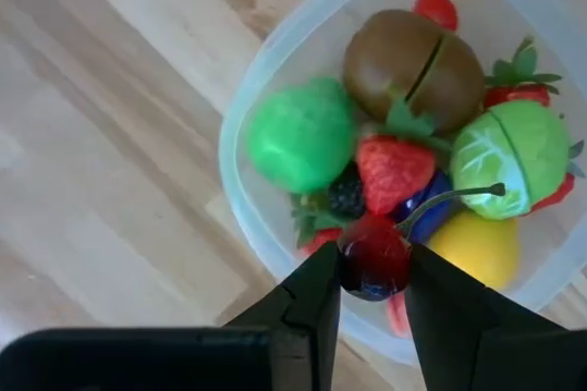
1. If you stuck a marker halfway between the produce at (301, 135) and the red toy strawberry at (394, 161), which side of the marker would the red toy strawberry at (394, 161) be on, left or right?
a. right
b. left
a
2. If a point cloud filter discards everything nearer than a cutoff distance, which of the red toy strawberry at (394, 161) or the dark red fruit at (376, 248) could survive while the other is cut?
a. the red toy strawberry
b. the dark red fruit
a
3. If the camera were level and pointing due north, would the red toy strawberry at (394, 161) be toward the west or east?
a. east
b. west
a
4. If detections are sorted by top-left-origin y in descending order, which comes first, the produce or the dark red fruit at (376, 248)?
a. the produce
b. the dark red fruit
b
5. If only a small saucer is free to put one down on, which would fit on it less easily, the produce or the dark red fruit at (376, 248)?
a. the produce
b. the dark red fruit
a
